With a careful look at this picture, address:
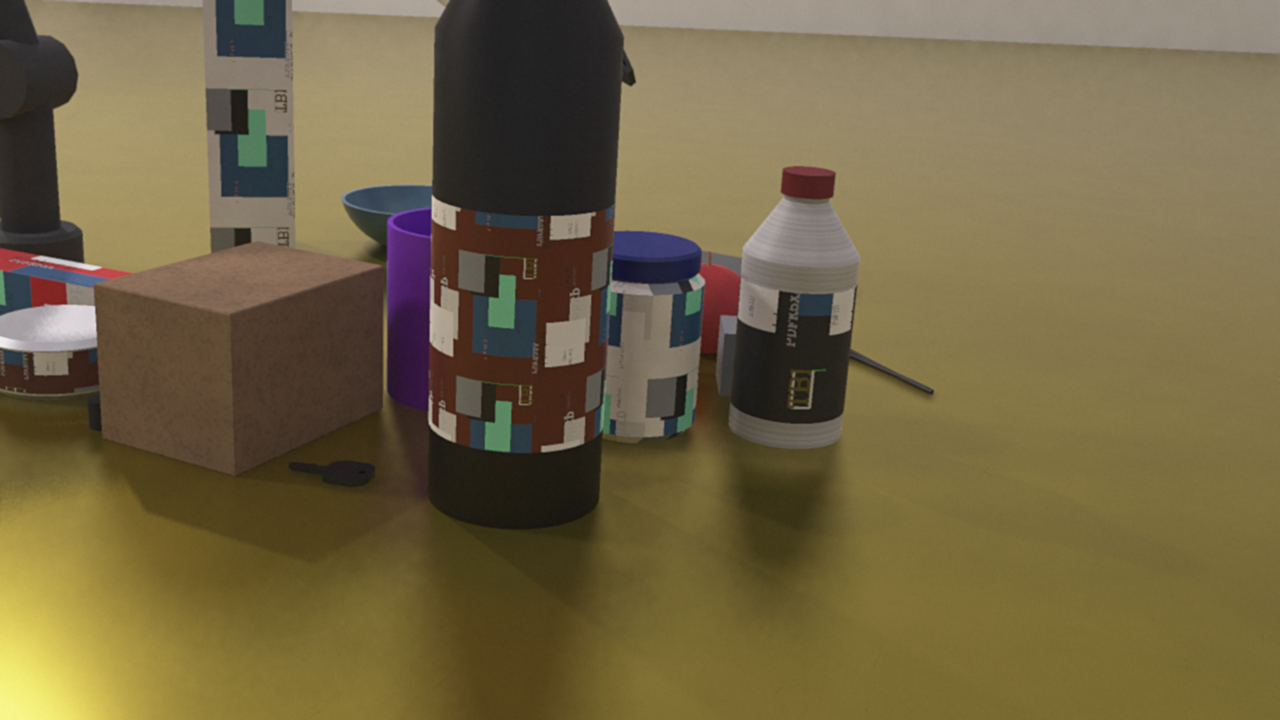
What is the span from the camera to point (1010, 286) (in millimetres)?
1222

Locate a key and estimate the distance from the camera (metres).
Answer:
(339, 472), 0.745 metres

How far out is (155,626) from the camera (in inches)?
23.24

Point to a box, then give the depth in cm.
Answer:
(239, 353), 72.6 cm

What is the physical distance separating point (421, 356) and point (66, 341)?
0.201 meters

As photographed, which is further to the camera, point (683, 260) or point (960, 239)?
point (960, 239)

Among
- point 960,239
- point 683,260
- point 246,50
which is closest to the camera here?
point 683,260

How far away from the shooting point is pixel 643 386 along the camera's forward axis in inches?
31.64

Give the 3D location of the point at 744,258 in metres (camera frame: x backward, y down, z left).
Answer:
(-0.820, -0.058, -0.059)

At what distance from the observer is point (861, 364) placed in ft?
3.240

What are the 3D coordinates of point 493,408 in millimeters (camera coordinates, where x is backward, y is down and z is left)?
(-681, 23, 69)

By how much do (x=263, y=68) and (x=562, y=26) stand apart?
55.4 centimetres

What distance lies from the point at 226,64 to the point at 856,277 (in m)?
0.559

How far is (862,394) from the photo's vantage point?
0.926 meters

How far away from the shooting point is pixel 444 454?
0.703 meters

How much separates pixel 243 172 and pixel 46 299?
244 mm

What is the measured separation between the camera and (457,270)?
67.0 centimetres

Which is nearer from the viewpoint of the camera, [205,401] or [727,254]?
[205,401]

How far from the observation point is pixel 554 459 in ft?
2.279
